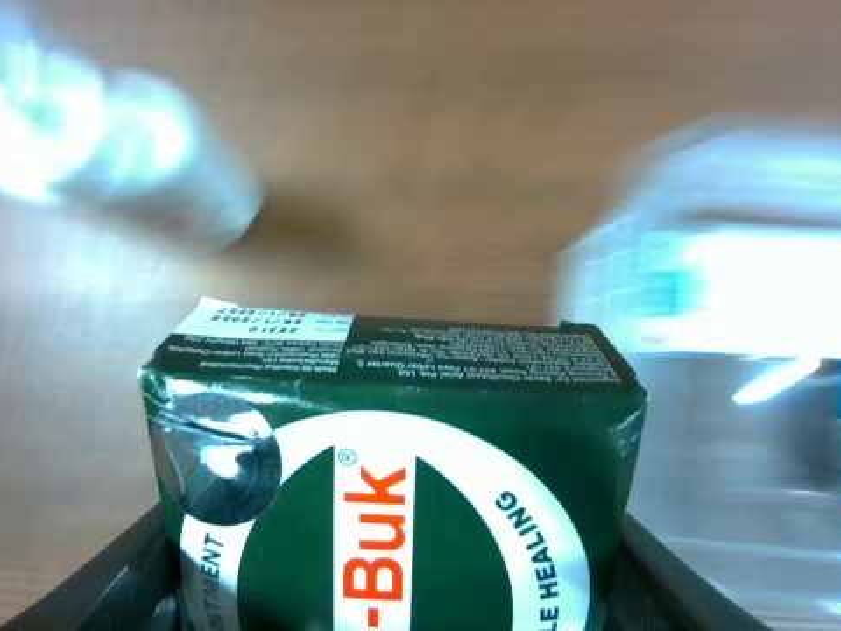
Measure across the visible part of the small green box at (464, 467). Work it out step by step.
Real span ≈ 5.6 cm
Opposite edges: (156, 467), (633, 467)
Apparent span = 633 - 156 = 477 px
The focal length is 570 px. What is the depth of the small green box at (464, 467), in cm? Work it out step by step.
Depth = focal length × real span / apparent span = 570 × 5.6 / 477 = 6.7 cm
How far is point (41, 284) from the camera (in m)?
0.26
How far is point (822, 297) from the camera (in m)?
0.26
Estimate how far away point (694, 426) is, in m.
0.26
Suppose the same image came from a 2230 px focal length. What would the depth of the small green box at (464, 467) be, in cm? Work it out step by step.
Depth = focal length × real span / apparent span = 2230 × 5.6 / 477 = 26.2 cm
